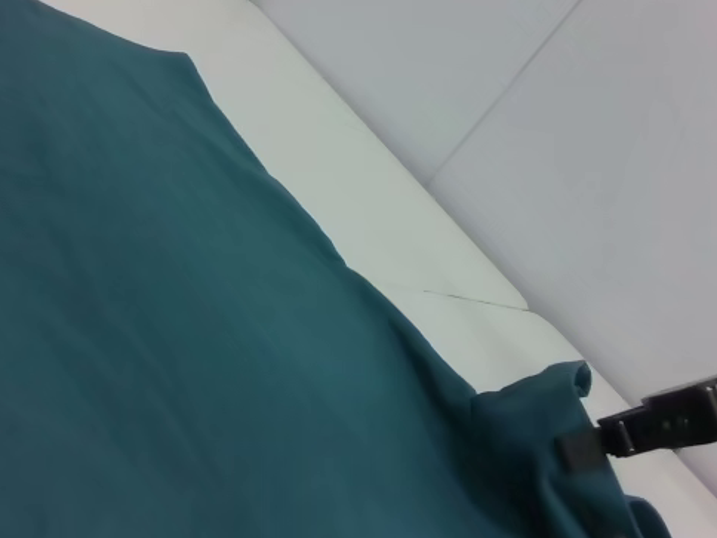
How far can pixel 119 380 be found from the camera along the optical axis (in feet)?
1.228

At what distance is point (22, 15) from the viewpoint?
1.979 feet

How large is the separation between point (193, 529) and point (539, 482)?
241 millimetres

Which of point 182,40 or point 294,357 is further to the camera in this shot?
point 182,40

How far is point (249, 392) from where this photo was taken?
0.435 m

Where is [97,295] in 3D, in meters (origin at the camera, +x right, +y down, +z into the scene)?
(-0.120, 0.012, 0.411)

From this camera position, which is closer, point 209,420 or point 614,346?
point 209,420

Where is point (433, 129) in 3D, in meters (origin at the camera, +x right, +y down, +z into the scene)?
(0.084, -0.156, 1.013)

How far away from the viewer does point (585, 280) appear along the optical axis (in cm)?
90.3

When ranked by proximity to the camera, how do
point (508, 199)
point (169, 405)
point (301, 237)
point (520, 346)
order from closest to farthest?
point (169, 405)
point (301, 237)
point (520, 346)
point (508, 199)

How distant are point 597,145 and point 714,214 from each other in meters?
0.128

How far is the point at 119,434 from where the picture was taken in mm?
348

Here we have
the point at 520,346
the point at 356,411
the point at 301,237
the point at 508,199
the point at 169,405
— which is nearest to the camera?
the point at 169,405

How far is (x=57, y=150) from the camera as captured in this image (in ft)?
1.620

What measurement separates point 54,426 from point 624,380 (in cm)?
66.0

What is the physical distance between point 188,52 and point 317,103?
0.671ft

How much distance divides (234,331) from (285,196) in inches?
8.22

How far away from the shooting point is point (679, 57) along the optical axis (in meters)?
0.858

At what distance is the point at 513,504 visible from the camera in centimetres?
53.0

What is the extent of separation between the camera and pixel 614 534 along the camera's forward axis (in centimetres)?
50.2

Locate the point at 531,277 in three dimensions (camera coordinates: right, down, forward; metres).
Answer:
(0.176, 0.009, 0.937)

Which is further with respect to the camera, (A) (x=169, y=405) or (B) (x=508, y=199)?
(B) (x=508, y=199)

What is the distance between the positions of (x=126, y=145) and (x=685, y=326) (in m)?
0.544
